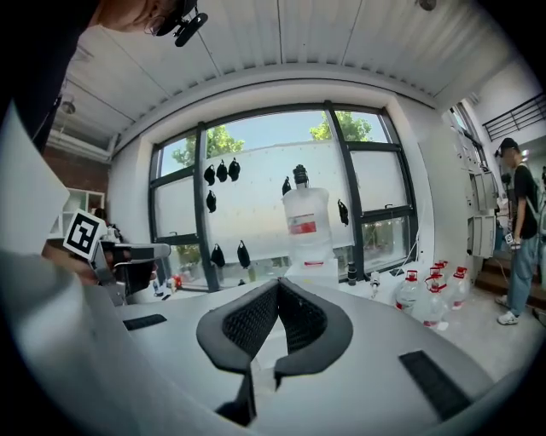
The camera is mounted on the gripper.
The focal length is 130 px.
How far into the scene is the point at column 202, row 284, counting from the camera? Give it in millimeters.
~1387 millimeters
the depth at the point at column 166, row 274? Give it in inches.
~56.0 inches
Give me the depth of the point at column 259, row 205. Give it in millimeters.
~1363 millimeters
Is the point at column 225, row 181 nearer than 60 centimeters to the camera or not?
no
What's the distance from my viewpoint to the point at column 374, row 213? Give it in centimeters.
~123.5 centimeters
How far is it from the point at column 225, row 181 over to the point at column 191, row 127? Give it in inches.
~40.7 inches
